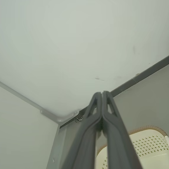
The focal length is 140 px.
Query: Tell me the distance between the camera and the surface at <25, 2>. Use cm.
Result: about 68.7 cm
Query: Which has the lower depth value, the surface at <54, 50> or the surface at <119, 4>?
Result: the surface at <119, 4>
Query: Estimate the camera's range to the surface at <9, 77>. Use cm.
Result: about 97.3 cm
